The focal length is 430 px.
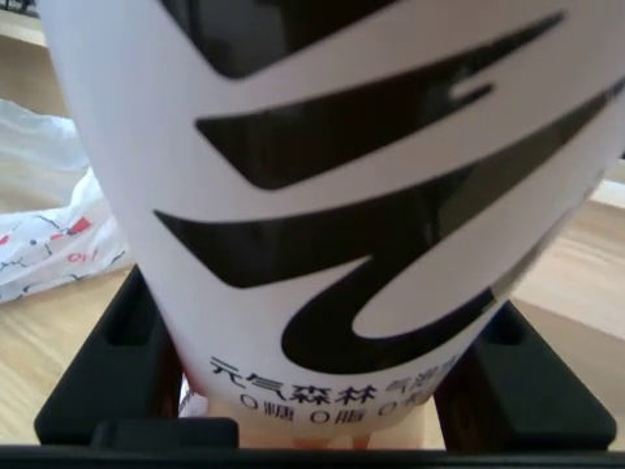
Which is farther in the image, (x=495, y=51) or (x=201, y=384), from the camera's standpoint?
(x=201, y=384)

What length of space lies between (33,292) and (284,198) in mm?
378

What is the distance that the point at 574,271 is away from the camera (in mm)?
499

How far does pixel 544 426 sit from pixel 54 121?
52.0 cm

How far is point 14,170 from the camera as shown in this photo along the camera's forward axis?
0.460 meters

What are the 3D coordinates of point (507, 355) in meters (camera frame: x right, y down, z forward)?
(0.035, 0.022, 0.081)

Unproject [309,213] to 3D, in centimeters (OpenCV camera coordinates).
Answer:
(0.0, -0.2, 4.8)

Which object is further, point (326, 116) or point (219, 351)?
point (219, 351)

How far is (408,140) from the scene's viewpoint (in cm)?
4.3

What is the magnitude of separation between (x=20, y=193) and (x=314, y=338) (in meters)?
0.535

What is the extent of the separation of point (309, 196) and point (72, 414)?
50mm

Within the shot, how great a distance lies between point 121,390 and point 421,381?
1.99 inches

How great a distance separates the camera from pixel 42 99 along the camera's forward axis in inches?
30.13

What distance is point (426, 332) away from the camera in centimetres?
6.5

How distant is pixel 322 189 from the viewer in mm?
46

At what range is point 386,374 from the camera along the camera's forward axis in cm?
7.0

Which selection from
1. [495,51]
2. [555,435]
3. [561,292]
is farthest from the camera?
[561,292]

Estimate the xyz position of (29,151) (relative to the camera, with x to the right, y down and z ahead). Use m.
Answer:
(-0.323, -0.095, 0.455)

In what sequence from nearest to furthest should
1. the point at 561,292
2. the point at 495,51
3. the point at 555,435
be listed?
the point at 495,51 < the point at 555,435 < the point at 561,292

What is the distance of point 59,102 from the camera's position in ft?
2.428

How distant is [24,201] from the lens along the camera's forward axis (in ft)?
1.529
